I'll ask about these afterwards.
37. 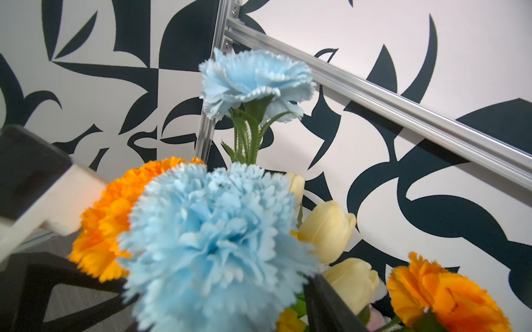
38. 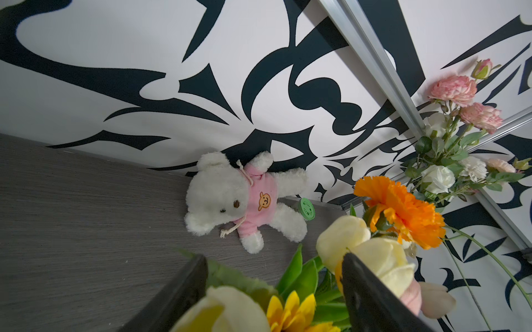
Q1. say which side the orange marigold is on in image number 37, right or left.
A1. left

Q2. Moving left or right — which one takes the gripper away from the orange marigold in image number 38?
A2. left

